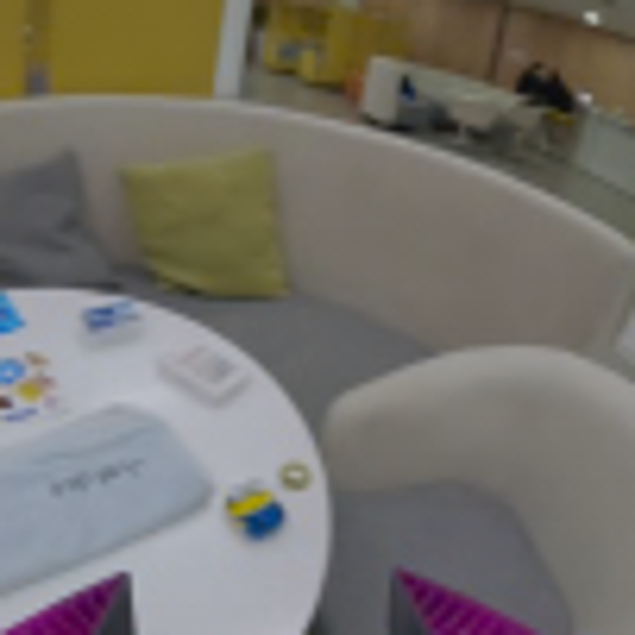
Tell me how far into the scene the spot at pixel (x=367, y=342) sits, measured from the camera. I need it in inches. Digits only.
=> 56.8
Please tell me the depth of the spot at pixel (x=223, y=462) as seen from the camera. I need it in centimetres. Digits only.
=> 64.9
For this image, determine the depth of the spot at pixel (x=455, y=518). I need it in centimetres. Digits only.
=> 89.9
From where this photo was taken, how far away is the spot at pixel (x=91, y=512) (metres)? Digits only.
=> 0.532
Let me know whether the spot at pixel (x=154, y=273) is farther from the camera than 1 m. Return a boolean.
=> True
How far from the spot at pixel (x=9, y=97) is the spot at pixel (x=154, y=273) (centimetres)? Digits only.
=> 70.3
